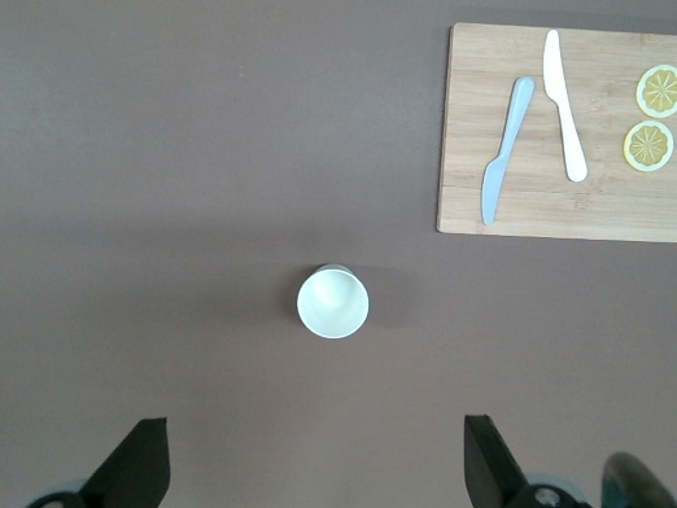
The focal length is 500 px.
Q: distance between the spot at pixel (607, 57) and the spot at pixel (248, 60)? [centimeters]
41.4 centimeters

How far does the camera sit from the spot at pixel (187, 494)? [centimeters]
67.1 centimeters

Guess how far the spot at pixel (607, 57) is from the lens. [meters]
0.562 meters

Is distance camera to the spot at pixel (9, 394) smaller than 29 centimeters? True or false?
False

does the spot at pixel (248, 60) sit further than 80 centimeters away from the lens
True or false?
False

